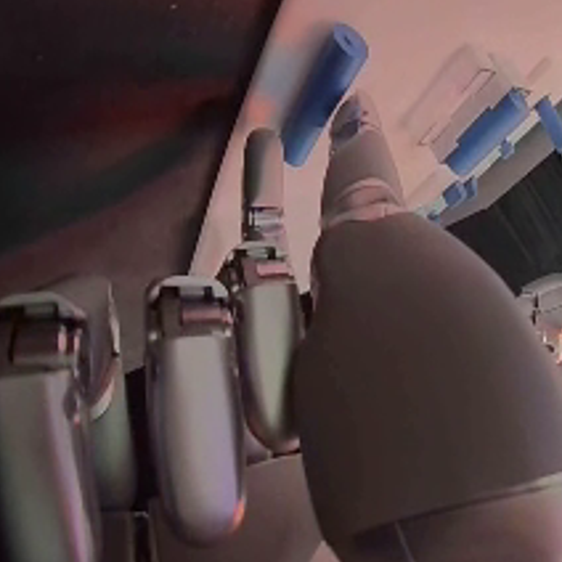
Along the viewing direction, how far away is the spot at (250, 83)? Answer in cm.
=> about 12 cm
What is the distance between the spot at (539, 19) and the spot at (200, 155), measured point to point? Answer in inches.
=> about 8 in
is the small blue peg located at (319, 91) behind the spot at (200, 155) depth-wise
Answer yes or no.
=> no
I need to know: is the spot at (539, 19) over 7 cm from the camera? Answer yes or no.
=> yes
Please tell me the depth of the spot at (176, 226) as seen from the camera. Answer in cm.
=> about 17 cm
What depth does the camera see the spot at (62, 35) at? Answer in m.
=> about 0.07 m
